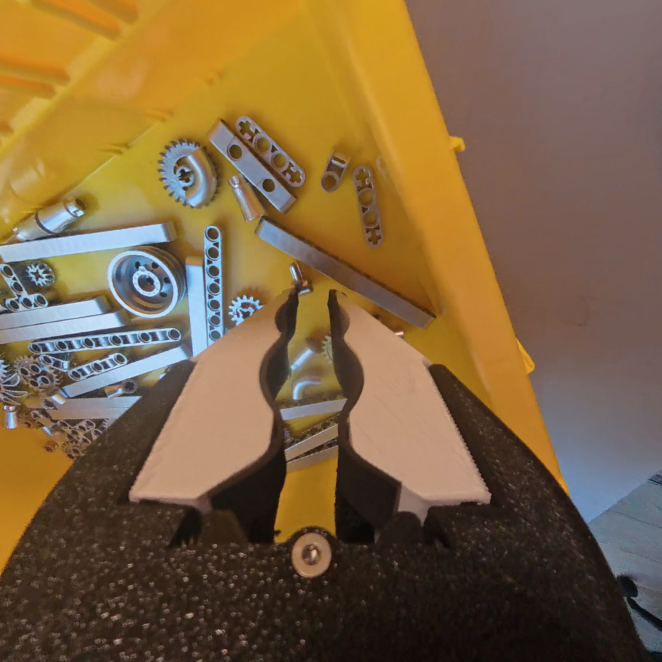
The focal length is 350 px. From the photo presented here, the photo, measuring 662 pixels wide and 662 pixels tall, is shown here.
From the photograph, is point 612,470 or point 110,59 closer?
point 110,59

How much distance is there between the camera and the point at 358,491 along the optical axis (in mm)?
74

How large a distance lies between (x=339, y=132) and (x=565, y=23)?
0.256ft

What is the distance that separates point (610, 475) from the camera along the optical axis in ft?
0.687

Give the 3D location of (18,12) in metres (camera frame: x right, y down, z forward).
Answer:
(-0.057, -0.058, 0.061)

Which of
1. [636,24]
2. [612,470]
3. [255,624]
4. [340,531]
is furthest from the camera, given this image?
[612,470]

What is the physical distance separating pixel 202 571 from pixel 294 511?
168mm

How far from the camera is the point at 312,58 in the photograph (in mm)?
119

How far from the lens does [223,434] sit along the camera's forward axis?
2.93 inches

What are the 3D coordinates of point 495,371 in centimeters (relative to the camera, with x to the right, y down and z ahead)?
(5.5, 1.4, 12.0)

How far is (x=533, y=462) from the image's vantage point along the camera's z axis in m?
0.072

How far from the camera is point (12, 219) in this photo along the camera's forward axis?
140 millimetres

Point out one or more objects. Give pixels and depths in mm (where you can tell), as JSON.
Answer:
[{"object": "silver wheel hub", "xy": [146, 281], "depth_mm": 153}, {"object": "small silver pin", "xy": [301, 279]}, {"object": "long silver beam", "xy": [345, 272], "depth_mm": 147}]

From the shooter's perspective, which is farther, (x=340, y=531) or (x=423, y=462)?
(x=340, y=531)

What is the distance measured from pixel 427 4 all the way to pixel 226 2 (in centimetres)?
6.8

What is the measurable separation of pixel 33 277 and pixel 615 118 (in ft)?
0.816

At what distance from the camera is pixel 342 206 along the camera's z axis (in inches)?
5.58

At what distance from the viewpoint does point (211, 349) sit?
9.9 cm
